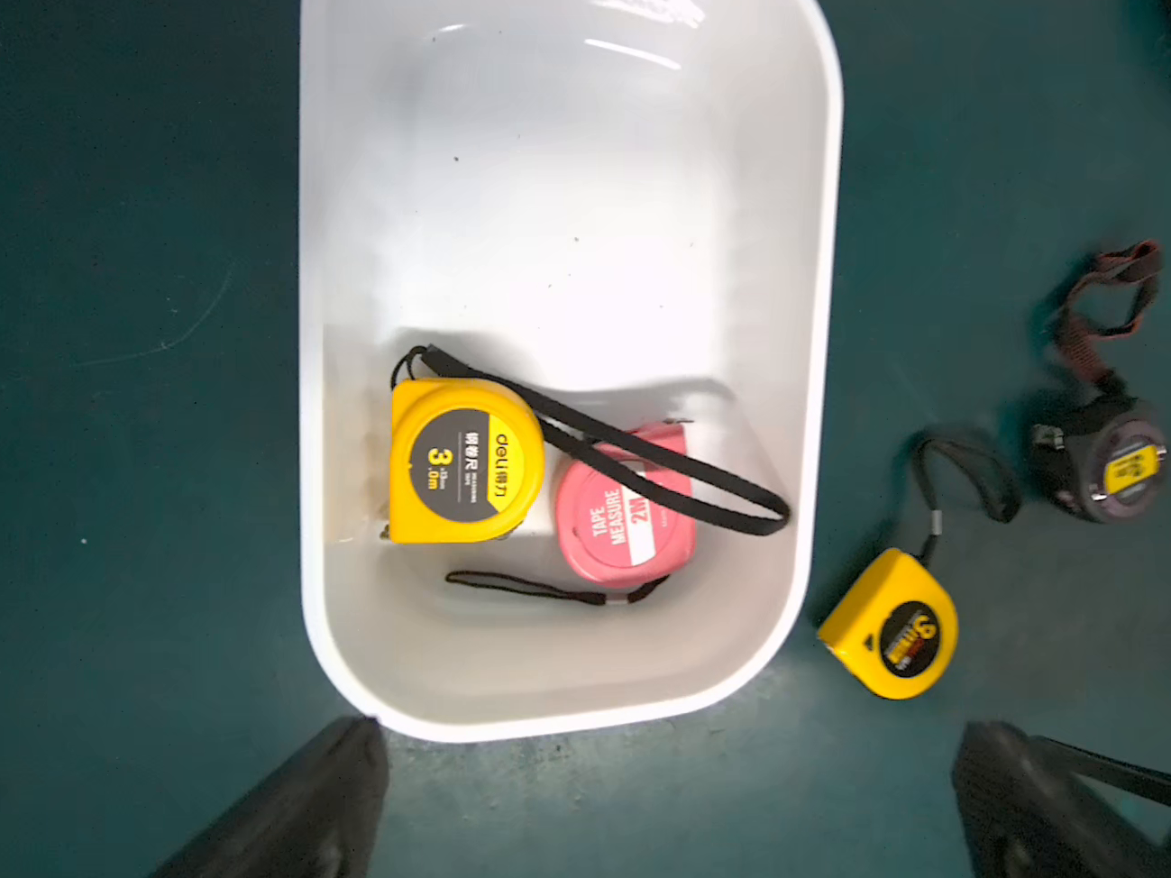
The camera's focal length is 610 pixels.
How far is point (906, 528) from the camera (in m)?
0.31
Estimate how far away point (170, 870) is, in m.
0.07
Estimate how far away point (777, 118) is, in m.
0.23
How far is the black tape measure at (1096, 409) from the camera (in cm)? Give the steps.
Actual span ≈ 12.8 cm
Opposite edges: (1091, 261), (1100, 522)
Span in pixels = sqrt((1100 - 1091)^2 + (522 - 261)^2) = 261 px
Distance from the camera = focal length * actual span / span in pixels = 610 * 12.8 / 261 = 29.9 cm
